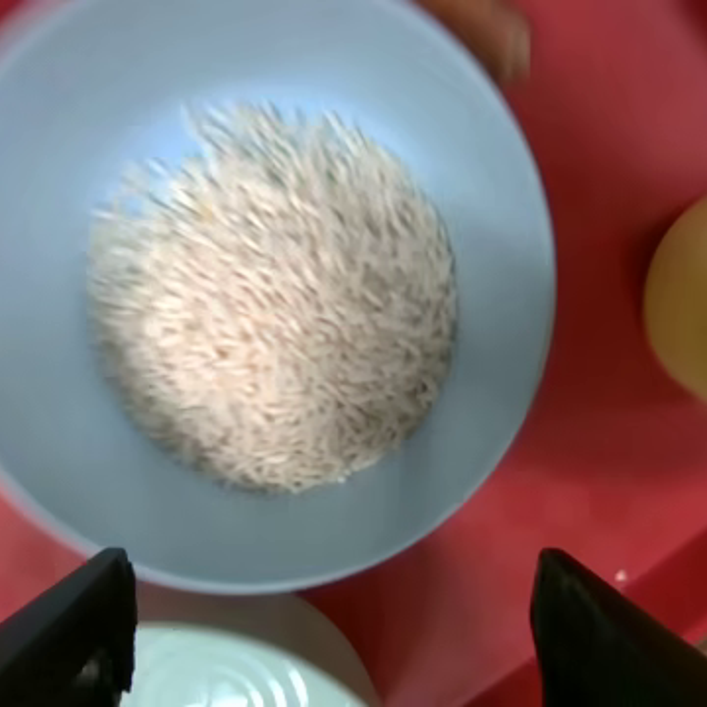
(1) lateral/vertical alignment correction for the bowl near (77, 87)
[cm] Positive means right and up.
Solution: (-5.0, +6.5)
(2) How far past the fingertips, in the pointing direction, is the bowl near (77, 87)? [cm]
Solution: 6.2
